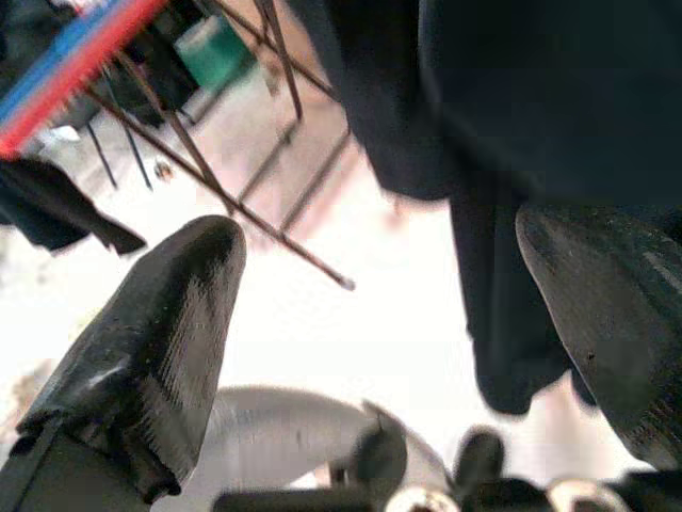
From where the picture was taken, pixel (645,427) is about 68 mm away.
Pixel (172,268) and pixel (634,352) are 75 mm apart.
The camera sees pixel (230,303) at a depth of 86 mm.
From where the picture was taken, pixel (195,306) is about 69 mm away.
Between pixel (645,427) and pixel (200,357), the distance is 72 mm.
Comparing how far pixel (172,268) and pixel (555,305) are from the camera, the nearer is pixel (172,268).
A string stretched from pixel (230,303) to pixel (555,305) would measure 67 mm.
Measured from the camera, pixel (200,357) is 70 mm away.
